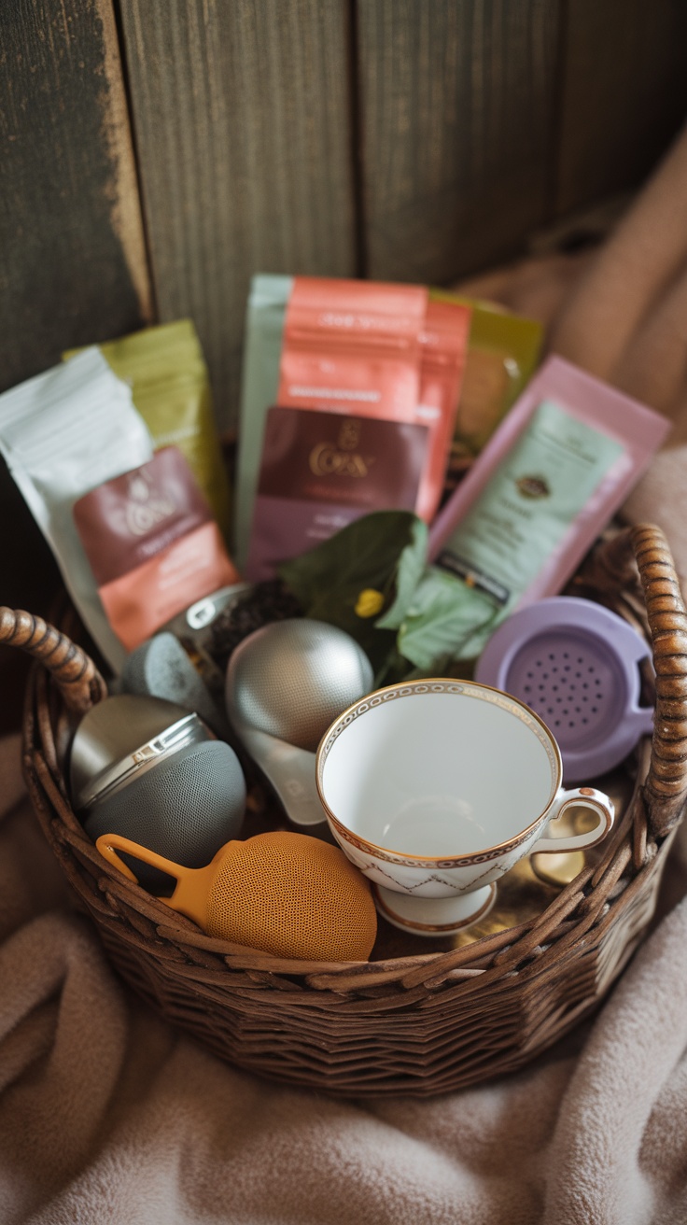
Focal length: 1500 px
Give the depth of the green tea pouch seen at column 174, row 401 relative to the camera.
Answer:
69.0 centimeters
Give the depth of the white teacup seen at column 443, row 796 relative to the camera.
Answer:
58.9 centimeters
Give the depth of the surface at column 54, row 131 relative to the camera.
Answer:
62.3 centimeters
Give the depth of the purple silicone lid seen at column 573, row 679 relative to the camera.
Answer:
62.2 centimeters
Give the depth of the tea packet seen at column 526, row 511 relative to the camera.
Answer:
68.3 centimeters
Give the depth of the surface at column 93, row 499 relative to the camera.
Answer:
63.6 centimeters
